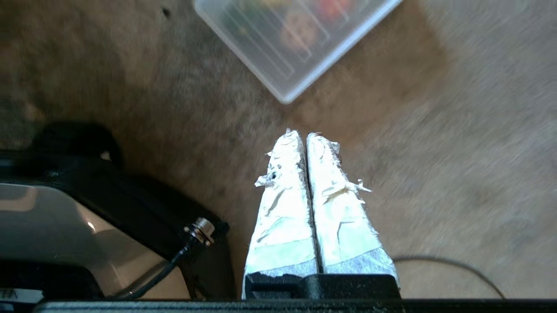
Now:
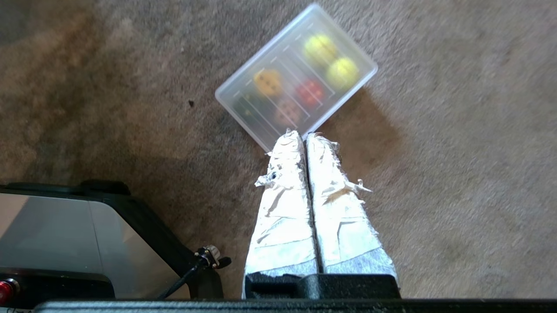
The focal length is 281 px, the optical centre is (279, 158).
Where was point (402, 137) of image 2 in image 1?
[452, 62]
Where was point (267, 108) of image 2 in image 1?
[269, 25]
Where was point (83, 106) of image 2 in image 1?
[21, 16]
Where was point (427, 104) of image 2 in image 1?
[499, 13]
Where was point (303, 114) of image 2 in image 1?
[320, 35]
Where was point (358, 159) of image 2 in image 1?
[388, 91]
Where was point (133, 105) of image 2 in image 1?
[89, 16]
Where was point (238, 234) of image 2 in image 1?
[239, 177]
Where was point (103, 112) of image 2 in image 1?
[51, 26]
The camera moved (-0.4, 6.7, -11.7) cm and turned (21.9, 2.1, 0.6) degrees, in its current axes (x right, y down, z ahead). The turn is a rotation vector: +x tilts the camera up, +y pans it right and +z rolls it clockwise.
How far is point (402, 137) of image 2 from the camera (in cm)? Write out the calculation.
In image 1: (452, 62)
Lens distortion: small
With the camera's turn undone = (452, 62) rotated by (-21.9, -2.1, -0.6) degrees = (429, 172)
Shift in y = 172 - 137 = 35 px
Pixels from centre = 172 - 158 = 14 px
Depth = (focal length × move down - pixels from centre × move ahead) / shift = (281 × 6.7 - 14 × (-11.7)) / 35 = (1882.7 - (-163.8)) / 35 = 2046.5 / 35 = 58.5 cm
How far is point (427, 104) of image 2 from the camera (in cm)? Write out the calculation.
In image 1: (499, 13)
Lens distortion: small
With the camera's turn undone = (499, 13) rotated by (-21.9, -2.1, -0.6) degrees = (460, 132)
Shift in x = 460 - 427 = 33 px
Pixels from centre = 460 - 279 = 181 px
Depth = (focal length × move right - pixels from centre × move ahead) / shift = (281 × (-0.4) - 181 × (-11.7)) / 33 = (-112.4 - (-2117.7)) / 33 = 2005.3 / 33 = 60.8 cm
